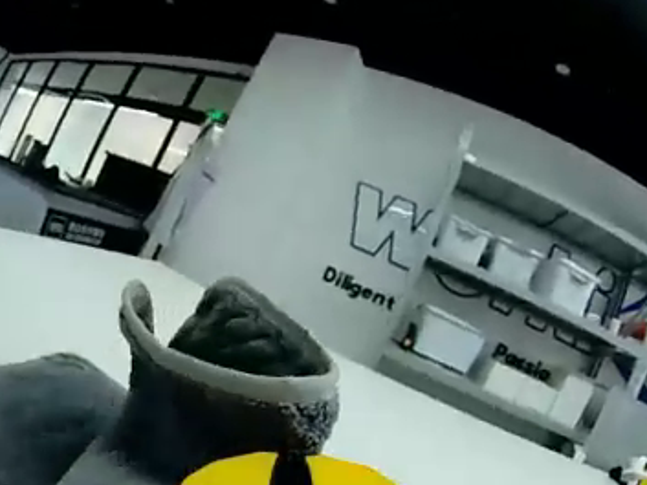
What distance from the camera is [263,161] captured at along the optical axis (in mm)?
2750

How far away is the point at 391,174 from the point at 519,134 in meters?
1.058

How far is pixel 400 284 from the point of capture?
8.339 feet

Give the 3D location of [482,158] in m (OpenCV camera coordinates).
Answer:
(1.150, -0.617, 2.589)

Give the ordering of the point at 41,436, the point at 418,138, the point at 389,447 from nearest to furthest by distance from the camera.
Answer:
the point at 41,436 < the point at 389,447 < the point at 418,138

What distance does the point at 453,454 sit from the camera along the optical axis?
502 millimetres

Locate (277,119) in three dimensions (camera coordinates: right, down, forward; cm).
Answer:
(-32.4, -91.9, 278.3)

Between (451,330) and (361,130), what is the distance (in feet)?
5.056

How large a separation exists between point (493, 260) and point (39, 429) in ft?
7.095

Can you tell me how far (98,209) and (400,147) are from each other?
2084mm

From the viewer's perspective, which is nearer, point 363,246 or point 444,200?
point 444,200

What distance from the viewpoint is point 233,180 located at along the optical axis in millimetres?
2755

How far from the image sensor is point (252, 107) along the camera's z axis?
2822mm

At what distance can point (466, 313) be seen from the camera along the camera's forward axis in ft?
7.954

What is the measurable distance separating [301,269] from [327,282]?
0.201 m

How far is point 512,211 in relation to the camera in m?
2.416

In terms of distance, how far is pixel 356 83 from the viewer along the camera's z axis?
110.98 inches

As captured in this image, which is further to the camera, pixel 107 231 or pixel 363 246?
pixel 363 246

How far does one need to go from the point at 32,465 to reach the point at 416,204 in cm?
263.8

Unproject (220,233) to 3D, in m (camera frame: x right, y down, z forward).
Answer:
(-0.728, -0.070, 2.708)

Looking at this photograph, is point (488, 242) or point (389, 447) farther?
point (488, 242)

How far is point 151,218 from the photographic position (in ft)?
8.025

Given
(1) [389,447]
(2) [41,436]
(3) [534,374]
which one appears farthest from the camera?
(3) [534,374]
